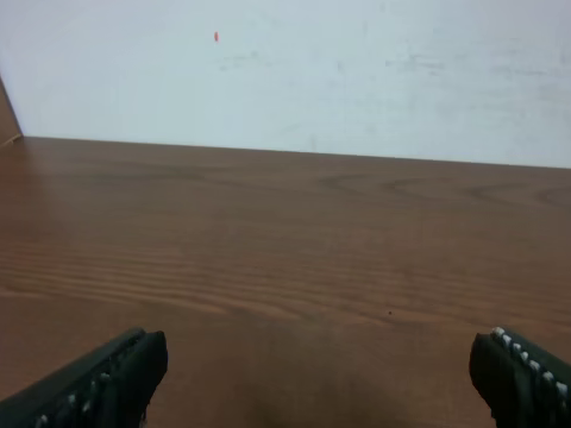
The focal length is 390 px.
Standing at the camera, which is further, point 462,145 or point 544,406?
point 462,145

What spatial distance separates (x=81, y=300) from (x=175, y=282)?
0.250 feet

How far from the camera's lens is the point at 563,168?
0.555m

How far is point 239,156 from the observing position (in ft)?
1.950

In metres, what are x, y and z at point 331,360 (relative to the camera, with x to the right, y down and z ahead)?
(0.034, 0.108, 0.282)

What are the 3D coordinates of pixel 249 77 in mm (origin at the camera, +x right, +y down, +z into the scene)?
(-51, -196, 563)

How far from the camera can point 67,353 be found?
0.297 m

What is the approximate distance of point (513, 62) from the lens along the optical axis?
19.54 inches

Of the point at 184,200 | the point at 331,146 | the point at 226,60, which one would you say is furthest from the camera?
the point at 331,146

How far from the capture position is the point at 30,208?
1.547 feet

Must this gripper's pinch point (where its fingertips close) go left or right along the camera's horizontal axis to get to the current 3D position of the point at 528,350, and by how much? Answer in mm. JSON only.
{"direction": "right", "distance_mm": 43}

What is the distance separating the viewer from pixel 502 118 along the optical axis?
534mm

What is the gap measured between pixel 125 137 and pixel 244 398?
0.506 meters

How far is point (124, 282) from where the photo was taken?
36.0 centimetres

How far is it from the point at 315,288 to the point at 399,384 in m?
0.112

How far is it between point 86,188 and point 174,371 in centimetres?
32.3

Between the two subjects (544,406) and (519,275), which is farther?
(519,275)

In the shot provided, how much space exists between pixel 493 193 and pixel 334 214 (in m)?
0.223

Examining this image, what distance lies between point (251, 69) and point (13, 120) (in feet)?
1.284

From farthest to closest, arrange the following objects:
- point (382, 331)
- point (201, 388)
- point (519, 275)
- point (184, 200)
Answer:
point (184, 200) → point (519, 275) → point (382, 331) → point (201, 388)

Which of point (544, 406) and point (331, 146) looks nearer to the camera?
point (544, 406)

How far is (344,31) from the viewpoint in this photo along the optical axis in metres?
0.512

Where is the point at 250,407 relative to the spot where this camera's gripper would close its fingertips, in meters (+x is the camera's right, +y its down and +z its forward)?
(-0.031, 0.093, 0.160)

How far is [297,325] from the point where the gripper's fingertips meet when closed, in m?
0.224

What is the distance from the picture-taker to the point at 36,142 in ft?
2.120

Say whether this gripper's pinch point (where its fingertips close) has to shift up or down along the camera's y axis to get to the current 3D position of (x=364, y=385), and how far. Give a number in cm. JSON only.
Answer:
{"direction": "down", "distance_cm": 8.6}

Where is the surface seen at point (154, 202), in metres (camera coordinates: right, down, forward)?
(-0.156, -0.013, 0.479)
